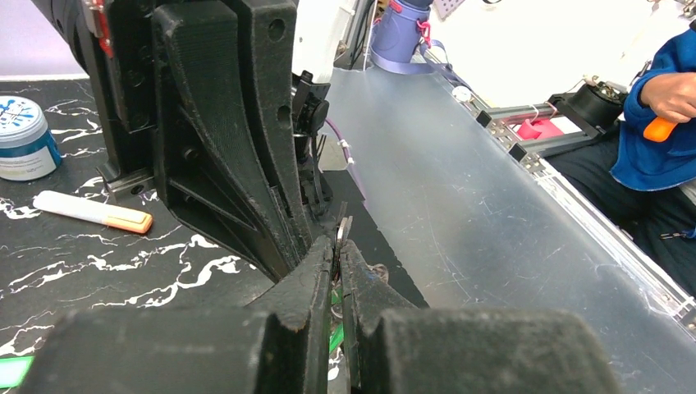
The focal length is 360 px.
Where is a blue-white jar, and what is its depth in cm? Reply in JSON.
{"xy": [29, 156], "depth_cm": 38.2}
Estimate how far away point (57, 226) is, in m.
0.376
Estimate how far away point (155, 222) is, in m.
0.410
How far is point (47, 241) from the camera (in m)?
0.363
